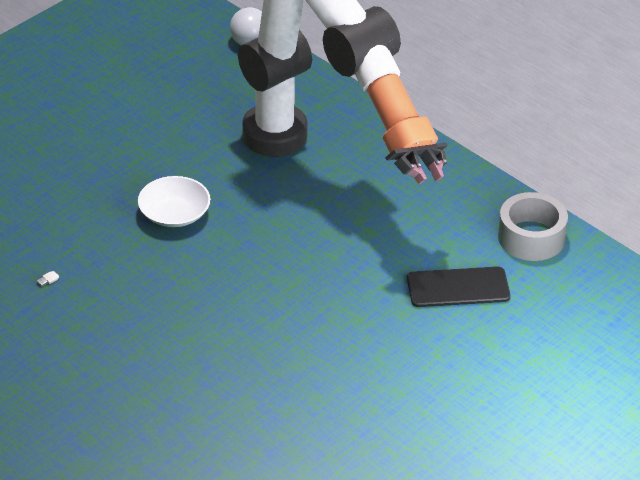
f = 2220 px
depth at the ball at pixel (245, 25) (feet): 12
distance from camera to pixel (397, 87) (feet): 11
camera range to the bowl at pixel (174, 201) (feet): 11
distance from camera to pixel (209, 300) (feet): 11
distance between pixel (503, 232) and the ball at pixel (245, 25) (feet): 2
